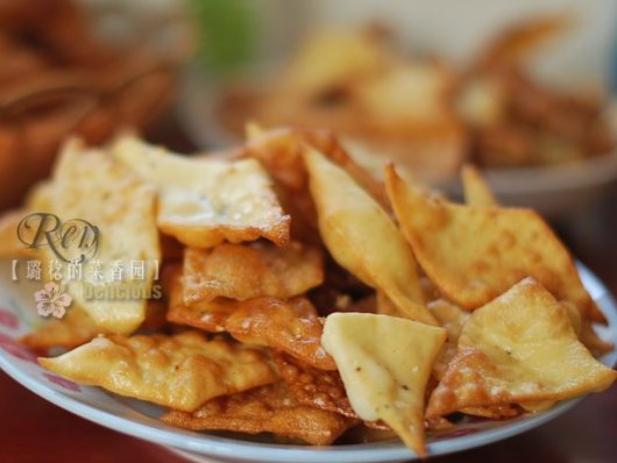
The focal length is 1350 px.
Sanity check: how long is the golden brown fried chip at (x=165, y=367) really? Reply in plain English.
Approximately 7.5 cm.
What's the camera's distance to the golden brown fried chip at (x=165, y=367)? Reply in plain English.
Around 43.2 cm.
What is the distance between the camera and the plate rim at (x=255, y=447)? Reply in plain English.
It's 40.8 cm away.
